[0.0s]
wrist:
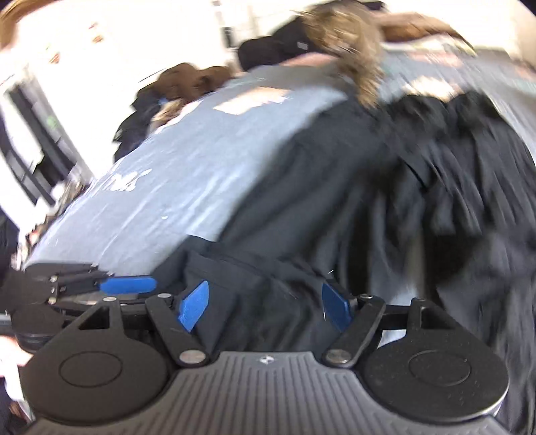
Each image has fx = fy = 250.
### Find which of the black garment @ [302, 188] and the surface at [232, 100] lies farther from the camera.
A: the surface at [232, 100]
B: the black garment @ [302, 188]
A

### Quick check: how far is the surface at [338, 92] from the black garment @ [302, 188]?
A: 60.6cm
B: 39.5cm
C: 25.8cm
B

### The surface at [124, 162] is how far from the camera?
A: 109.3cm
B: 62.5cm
B

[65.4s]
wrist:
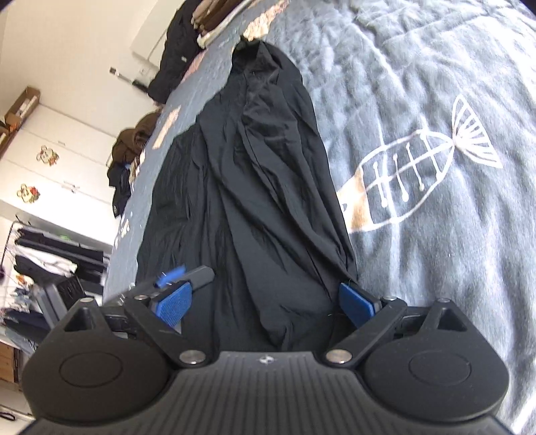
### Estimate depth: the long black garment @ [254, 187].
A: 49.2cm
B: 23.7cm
B

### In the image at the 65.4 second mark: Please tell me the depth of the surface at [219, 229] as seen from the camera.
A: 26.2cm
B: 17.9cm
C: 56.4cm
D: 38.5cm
A

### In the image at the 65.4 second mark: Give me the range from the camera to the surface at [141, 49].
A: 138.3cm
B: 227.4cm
A

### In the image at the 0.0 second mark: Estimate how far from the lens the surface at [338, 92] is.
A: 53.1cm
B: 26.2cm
A

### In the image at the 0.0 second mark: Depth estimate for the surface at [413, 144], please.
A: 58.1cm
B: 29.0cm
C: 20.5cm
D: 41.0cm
B

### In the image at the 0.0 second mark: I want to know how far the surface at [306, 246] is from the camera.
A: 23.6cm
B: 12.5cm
A

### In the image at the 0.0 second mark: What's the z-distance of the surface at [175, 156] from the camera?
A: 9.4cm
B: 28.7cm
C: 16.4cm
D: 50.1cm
D

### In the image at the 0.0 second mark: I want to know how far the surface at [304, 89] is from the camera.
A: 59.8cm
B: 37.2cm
A

